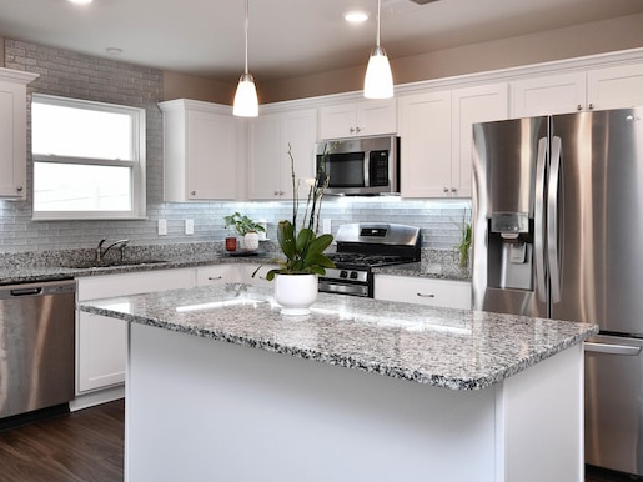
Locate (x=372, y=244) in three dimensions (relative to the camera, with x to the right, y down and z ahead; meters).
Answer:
(0.40, 0.02, 4.96)

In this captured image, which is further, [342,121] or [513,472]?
[342,121]

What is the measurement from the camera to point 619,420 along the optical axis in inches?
122

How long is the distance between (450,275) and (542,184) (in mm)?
892

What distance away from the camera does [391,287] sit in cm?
414

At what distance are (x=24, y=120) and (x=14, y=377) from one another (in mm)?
1630

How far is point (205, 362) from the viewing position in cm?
248

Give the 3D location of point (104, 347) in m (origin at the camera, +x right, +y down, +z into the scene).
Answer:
(-1.45, 0.71, 4.26)

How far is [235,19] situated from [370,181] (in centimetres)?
145

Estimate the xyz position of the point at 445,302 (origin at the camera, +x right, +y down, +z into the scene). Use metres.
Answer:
(0.76, 0.38, 3.89)

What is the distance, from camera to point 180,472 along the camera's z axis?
2.58 meters

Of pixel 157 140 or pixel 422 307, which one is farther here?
pixel 157 140

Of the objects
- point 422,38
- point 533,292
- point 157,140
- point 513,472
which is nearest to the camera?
point 513,472

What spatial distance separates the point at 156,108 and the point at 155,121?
0.11 meters

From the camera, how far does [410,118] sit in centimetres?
441

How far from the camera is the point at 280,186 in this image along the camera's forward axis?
523 cm

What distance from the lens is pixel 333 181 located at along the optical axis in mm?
4862

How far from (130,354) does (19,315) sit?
4.43ft

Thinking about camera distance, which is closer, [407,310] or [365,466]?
[365,466]

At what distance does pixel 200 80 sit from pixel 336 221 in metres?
1.74

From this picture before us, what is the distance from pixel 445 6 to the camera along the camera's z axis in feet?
11.9

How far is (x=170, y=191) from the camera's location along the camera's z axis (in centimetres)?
518

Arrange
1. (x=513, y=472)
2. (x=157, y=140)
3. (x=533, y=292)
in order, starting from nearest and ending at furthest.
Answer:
(x=513, y=472) → (x=533, y=292) → (x=157, y=140)
